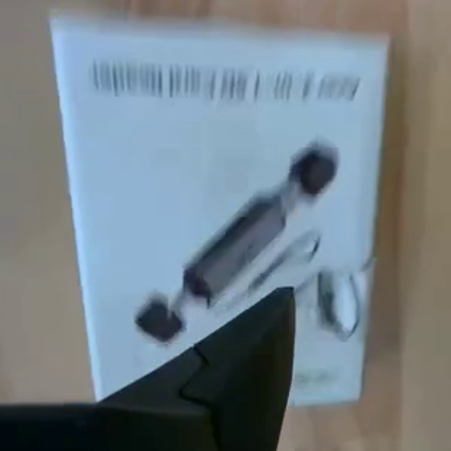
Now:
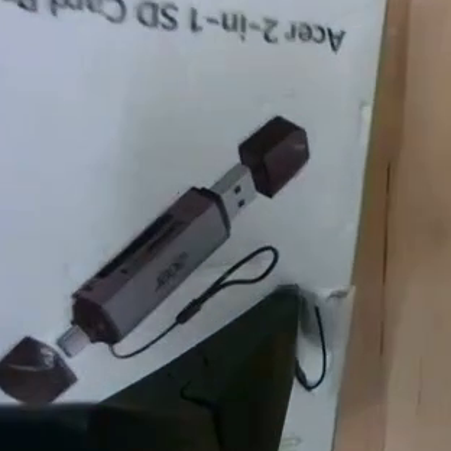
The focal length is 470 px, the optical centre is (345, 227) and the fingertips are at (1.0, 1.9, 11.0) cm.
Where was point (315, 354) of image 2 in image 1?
[351, 309]
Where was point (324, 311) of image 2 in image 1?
[356, 278]
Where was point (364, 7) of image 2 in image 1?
[371, 63]
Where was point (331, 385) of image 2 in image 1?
[360, 334]
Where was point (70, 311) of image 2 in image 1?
[182, 280]
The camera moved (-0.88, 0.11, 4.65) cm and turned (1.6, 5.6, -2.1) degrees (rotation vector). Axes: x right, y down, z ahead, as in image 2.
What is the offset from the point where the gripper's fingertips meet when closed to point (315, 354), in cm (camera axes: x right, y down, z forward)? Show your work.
Match in image 1: (351, 309)
Lens distortion: small
Without the rotation = (351, 309) rotated by (-1.6, -5.6, 2.1) degrees = (302, 322)
Shift in y = 322 - 354 = -32 px
Pixels from centre = 322 - 227 = 95 px
Depth = (focal length * move down - pixels from centre * move ahead) / shift = (470 * 0.11 - 95 * 4.65) / (-32) = (51.7 - 441.75) / (-32) = -390.05 / (-32) = 12.2 cm
Right of the camera = (x - centre x) * depth / focal length = (315 - 345) * 12.2 / 470 = -0.8 cm
Down from the camera = (y - centre y) * depth / focal length = (354 - 227) * 12.2 / 470 = 3.3 cm
Offset = (right, down, depth) - fingertips = (-0.8, 3.3, 12.2) - (1.0, 1.9, 11.0) = (-1.8, 1.4, 1.2) cm
Would the fingertips close on that exact spot? maybe
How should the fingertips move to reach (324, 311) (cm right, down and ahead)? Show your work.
Match in image 1: (356, 278)
Lens distortion: small
Without the rotation = (356, 278) rotated by (-1.6, -5.6, 2.1) degrees = (308, 291)
Shift in y = 291 - 311 = -20 px
Pixels from centre = 291 - 227 = 64 px
Depth = (focal length * move down - pixels from centre * move ahead) / shift = (470 * 0.11 - 64 * 4.65) / (-20) = (51.7 - 297.6) / (-20) = -245.9 / (-20) = 12.3 cm
Right of the camera = (x - centre x) * depth / focal length = (324 - 345) * 12.3 / 470 = -0.5 cm
Down from the camera = (y - centre y) * depth / focal length = (311 - 227) * 12.3 / 470 = 2.2 cm
Offset = (right, down, depth) - fingertips = (-0.5, 2.2, 12.3) - (1.0, 1.9, 11.0) = (-1.5, 0.3, 1.3) cm
Would the fingertips close on that exact spot? maybe
